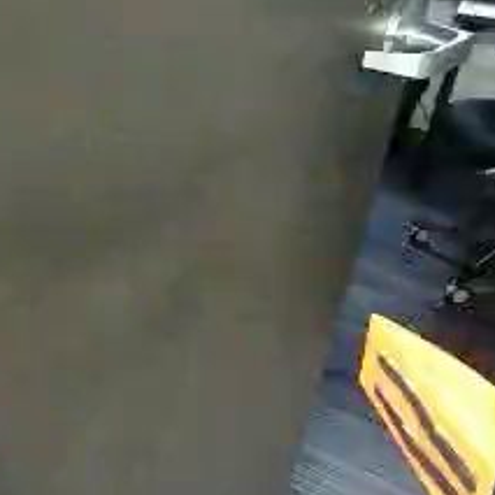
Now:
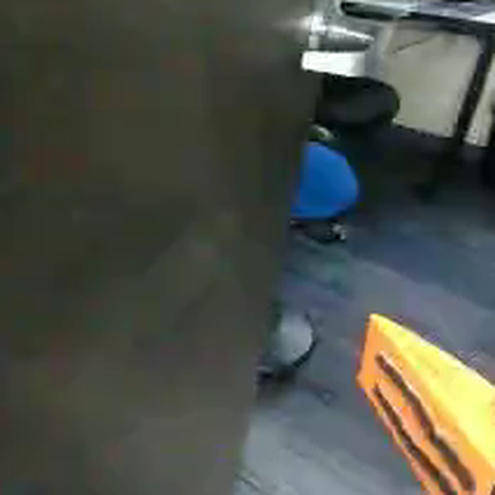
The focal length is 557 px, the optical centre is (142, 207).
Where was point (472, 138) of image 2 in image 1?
hidden
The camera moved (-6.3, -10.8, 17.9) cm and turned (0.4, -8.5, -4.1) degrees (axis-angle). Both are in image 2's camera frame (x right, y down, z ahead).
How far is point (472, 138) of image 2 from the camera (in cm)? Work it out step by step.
In image 1: hidden, so can't triangulate
Depth by eye ≈ 273.0 cm
